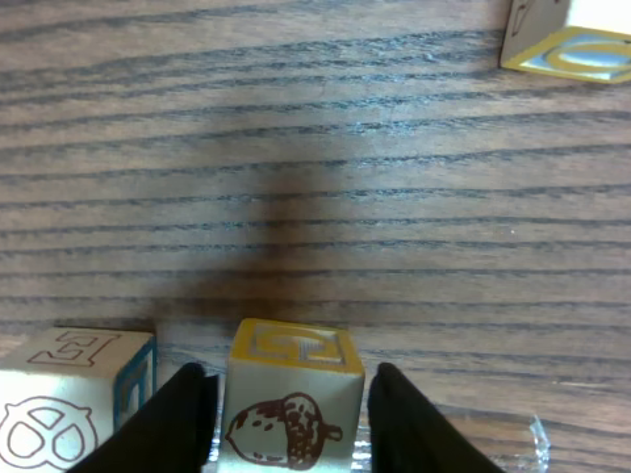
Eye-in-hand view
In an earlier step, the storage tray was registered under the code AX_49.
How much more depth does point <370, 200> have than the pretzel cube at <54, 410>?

Estimated 2.9 centimeters.

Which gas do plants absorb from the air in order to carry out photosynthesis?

Plants absorb carbon dioxide from the air for photosynthesis.

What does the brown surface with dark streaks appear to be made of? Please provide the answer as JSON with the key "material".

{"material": "wood"}

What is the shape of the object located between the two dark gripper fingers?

The object is shaped like a cube.

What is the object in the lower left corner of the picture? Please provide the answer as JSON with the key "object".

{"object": "block with a pretzel drawing"}

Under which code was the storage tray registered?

The code AX_49

